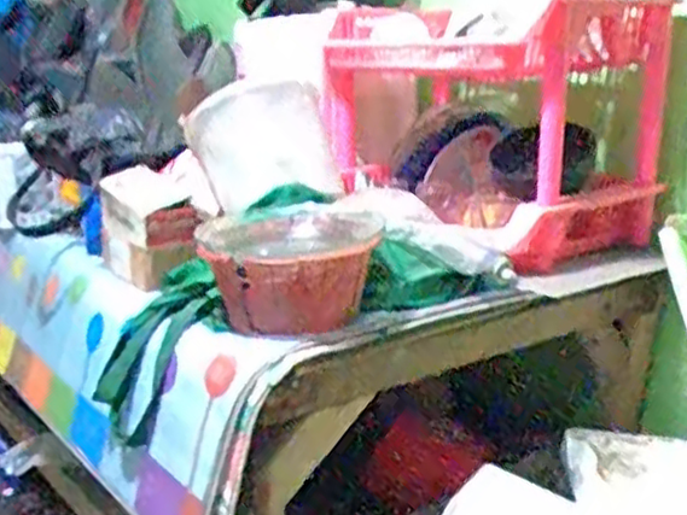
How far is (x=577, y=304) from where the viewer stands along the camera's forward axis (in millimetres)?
1050

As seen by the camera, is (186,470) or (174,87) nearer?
(186,470)

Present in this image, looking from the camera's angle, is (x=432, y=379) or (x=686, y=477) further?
(x=686, y=477)

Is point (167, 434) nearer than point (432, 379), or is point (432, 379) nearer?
point (167, 434)

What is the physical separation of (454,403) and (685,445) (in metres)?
0.371

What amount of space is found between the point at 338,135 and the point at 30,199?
0.536m

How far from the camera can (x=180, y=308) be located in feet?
3.141

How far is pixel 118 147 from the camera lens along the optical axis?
1.223 meters

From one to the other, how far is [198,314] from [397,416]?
0.876ft

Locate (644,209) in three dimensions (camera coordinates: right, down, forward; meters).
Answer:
(0.421, -0.068, 1.130)

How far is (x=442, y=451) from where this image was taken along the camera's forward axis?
1.029m

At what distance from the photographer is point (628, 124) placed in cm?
123.6

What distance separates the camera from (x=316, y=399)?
0.858 metres

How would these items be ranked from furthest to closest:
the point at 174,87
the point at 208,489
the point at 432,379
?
the point at 174,87
the point at 432,379
the point at 208,489

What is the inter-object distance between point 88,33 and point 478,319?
144.5 cm

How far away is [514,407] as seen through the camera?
42.31 inches

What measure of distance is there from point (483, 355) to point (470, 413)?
88 millimetres

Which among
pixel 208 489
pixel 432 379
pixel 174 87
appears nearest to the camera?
pixel 208 489

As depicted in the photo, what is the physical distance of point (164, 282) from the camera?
1.006 m

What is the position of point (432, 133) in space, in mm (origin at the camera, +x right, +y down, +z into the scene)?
(144, -201, 1296)

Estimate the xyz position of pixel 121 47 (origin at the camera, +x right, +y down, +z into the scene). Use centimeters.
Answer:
(-57.7, -54.6, 207.1)

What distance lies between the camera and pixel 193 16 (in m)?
1.985

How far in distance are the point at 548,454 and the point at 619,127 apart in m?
0.507
